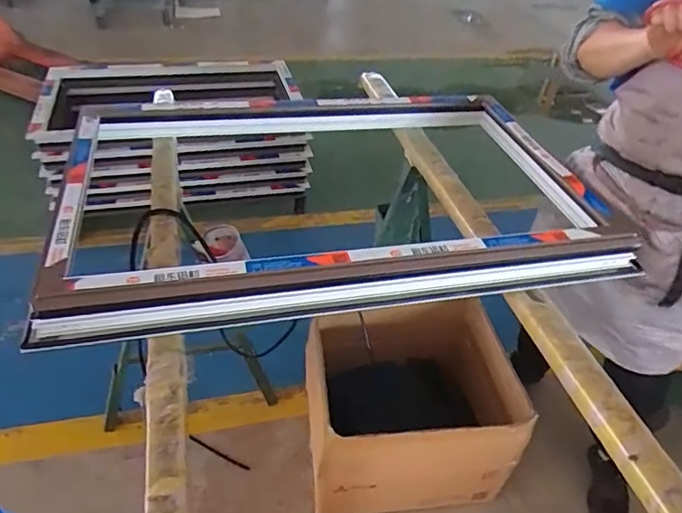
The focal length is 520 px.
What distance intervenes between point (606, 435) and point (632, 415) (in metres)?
0.051

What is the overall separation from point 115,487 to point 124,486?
0.024 m

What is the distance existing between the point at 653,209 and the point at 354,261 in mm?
562

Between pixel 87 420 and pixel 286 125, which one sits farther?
pixel 87 420

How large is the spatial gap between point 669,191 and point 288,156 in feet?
4.981

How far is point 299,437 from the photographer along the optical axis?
62.12 inches

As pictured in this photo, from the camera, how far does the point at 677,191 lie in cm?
91.9

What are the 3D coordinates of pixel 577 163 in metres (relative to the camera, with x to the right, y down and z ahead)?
(0.491, -0.193, 1.085)

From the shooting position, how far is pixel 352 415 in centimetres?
178.4

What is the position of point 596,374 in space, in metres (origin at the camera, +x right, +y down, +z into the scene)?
(0.372, 0.171, 0.763)

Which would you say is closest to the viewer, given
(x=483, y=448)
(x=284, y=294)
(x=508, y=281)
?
(x=284, y=294)

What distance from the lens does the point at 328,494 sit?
130.6 centimetres

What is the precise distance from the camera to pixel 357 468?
1.235 metres

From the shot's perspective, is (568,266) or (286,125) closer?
(568,266)

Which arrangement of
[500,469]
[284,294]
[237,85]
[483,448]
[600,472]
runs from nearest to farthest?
1. [284,294]
2. [483,448]
3. [500,469]
4. [600,472]
5. [237,85]

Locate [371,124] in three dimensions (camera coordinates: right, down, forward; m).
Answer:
(0.076, -0.333, 1.320)

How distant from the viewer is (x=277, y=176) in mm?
2282

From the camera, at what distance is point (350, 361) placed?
5.578ft

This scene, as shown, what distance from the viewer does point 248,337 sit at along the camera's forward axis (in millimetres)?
1451

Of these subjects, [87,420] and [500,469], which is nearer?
[500,469]

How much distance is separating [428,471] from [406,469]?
6.5 cm

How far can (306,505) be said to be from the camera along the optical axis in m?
1.482

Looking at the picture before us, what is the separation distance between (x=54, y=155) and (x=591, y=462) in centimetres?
212.9
